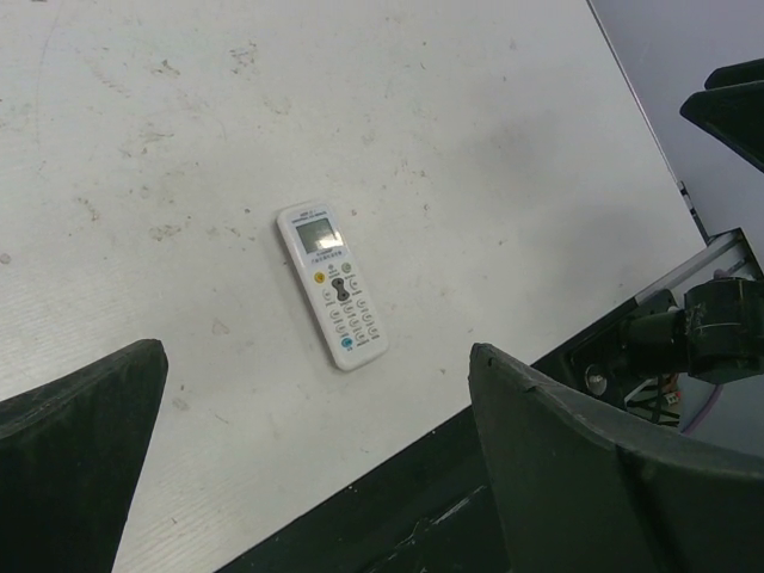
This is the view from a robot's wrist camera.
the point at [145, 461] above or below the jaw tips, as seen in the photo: below
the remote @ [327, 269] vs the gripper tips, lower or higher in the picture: higher
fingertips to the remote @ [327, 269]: 250 millimetres
